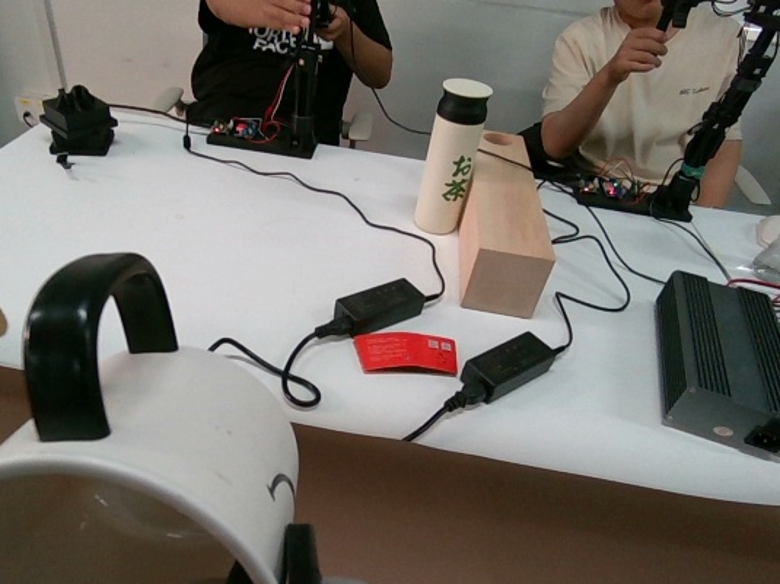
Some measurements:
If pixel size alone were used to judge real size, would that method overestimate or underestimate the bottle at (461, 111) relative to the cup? Underestimate.
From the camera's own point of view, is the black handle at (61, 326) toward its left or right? Left.
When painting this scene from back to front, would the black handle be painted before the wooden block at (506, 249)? No.
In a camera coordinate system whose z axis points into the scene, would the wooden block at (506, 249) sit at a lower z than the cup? No.
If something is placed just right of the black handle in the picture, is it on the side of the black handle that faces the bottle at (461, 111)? Yes.
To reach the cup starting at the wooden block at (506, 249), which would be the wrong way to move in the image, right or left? Right.
